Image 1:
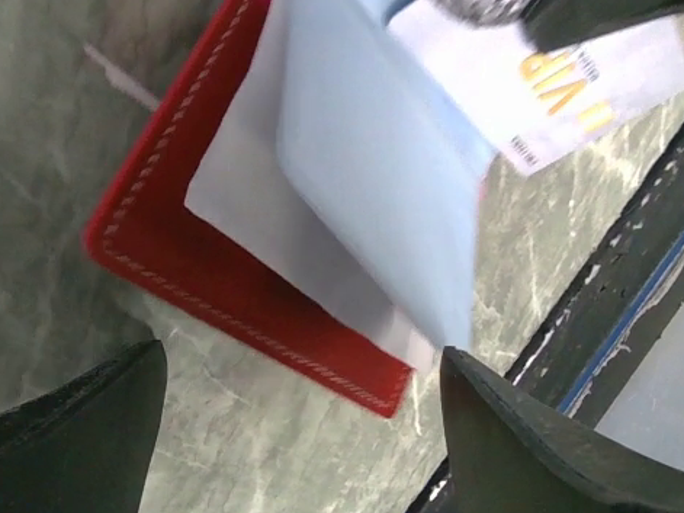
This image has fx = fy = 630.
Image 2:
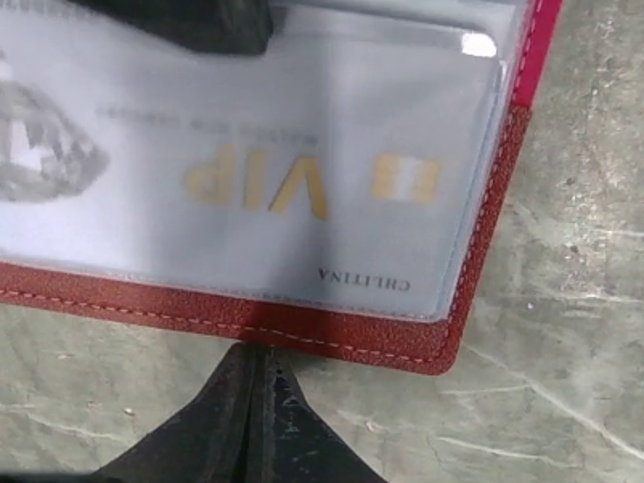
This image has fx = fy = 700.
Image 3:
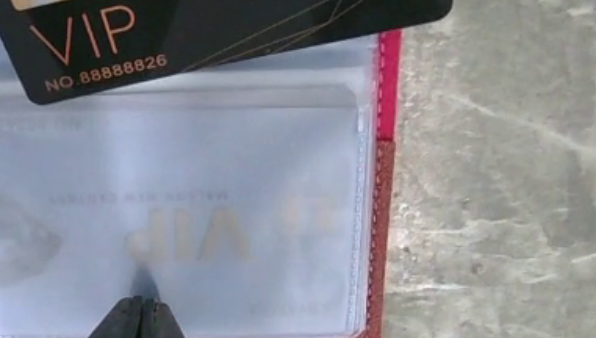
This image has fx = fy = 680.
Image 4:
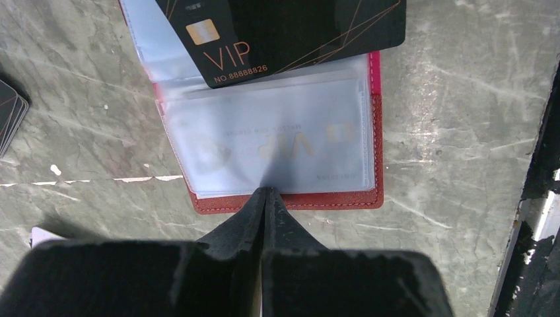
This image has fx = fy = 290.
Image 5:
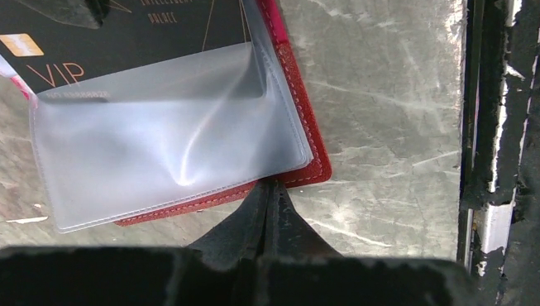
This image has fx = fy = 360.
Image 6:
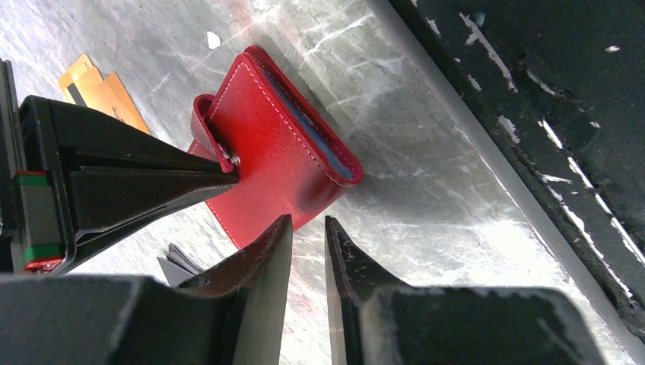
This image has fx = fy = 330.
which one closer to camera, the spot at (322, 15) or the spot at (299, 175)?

the spot at (322, 15)

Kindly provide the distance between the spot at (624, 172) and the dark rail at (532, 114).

2.9 cm

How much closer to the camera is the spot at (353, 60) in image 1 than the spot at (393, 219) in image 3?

2.7 cm

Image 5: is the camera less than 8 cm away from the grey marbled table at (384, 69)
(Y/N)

N

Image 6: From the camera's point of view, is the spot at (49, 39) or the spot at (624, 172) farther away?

the spot at (49, 39)

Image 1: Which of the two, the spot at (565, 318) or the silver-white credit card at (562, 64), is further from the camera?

the spot at (565, 318)

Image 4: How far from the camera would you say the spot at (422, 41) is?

11.5 cm

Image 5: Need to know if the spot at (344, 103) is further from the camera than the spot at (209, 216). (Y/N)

N

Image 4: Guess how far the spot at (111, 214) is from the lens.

18.1 cm

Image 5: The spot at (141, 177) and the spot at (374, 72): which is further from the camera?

the spot at (141, 177)

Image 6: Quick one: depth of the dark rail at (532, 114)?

9.8 cm

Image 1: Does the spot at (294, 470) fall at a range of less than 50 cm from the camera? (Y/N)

Y

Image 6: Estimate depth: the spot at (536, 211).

11.2 cm

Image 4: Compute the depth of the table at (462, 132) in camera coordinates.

12.9 cm

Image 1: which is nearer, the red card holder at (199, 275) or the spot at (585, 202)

the red card holder at (199, 275)

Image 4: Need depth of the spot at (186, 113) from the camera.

13.6 cm

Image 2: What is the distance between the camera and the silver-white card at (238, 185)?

12.9 cm

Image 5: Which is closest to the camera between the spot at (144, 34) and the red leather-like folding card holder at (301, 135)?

the spot at (144, 34)

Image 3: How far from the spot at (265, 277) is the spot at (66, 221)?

4.6 cm

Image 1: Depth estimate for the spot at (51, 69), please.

11.2 cm

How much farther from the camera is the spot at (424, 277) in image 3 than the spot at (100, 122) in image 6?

3.9 cm

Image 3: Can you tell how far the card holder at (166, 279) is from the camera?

14.6 cm

